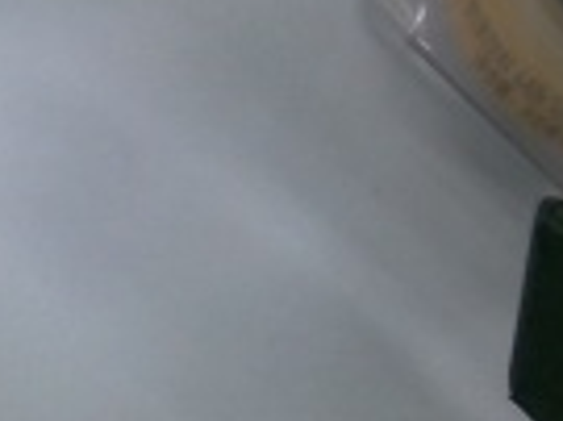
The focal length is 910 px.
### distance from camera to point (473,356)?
About 14.2cm.

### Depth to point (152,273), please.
About 14.2cm.

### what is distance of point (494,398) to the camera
About 14.0cm.

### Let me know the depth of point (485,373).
About 14.1cm.

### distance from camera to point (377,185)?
About 14.6cm.

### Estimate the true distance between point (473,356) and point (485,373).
About 0.3cm.

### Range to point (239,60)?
About 14.9cm.

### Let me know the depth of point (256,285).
About 14.2cm.

